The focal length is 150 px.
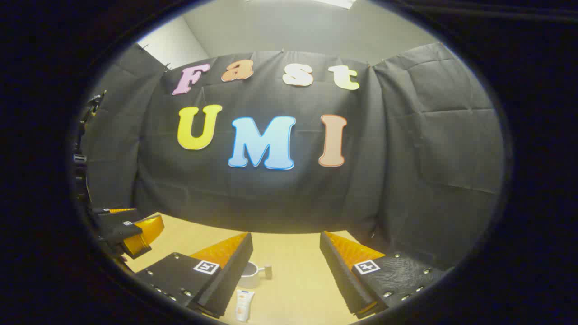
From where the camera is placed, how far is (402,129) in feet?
1.980

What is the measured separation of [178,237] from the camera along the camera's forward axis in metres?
0.415

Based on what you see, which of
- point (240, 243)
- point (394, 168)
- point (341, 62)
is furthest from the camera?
point (341, 62)

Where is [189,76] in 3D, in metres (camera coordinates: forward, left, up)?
(0.688, 0.758, 0.766)

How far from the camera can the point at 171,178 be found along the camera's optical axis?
0.667 m

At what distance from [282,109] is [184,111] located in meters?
0.637

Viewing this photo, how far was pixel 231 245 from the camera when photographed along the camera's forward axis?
10.2cm

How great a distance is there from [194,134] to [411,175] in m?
1.184

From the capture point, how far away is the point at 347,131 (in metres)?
0.780

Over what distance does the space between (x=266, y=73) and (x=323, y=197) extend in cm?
93.2

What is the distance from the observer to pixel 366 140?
29.79 inches

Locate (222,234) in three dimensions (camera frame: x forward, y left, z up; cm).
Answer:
(54.7, 30.9, -35.8)

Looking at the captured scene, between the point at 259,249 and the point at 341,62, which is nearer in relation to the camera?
the point at 259,249

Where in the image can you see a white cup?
[249, 276]

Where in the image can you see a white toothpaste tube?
(244, 305)

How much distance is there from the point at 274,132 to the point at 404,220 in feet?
2.699

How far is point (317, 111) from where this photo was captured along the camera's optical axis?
764 millimetres

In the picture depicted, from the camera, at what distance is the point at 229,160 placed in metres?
0.730

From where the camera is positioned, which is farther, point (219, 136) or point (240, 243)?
point (219, 136)
